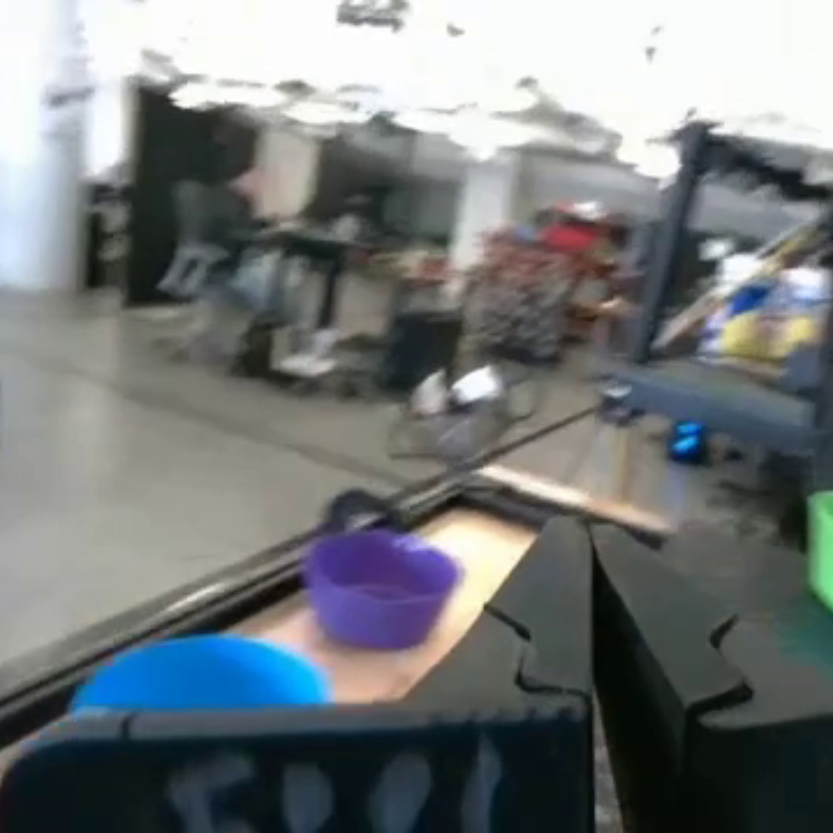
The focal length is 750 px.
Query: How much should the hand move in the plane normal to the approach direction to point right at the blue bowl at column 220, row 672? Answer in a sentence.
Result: To center the blue bowl at column 220, row 672 on the tool axis, the gripper moves 17.7 centimeters to the left and 20.9 centimeters down.
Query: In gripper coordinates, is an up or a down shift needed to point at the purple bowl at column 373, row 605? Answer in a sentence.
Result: In the gripper's own frame, pointing straight at the purple bowl at column 373, row 605 requires the gripper to move down.
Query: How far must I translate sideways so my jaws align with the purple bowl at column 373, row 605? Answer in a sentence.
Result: The arm's lateral step to align the jaws with the purple bowl at column 373, row 605 is 10.5 centimeters to the left.
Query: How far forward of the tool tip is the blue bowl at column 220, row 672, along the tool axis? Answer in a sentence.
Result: The approach-axis offset between the TCP and the blue bowl at column 220, row 672 is 23.6 centimeters.
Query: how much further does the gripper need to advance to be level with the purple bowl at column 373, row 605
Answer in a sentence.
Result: Along the tool axis, the purple bowl at column 373, row 605 sits beyond the tool tip by 29.6 centimeters.
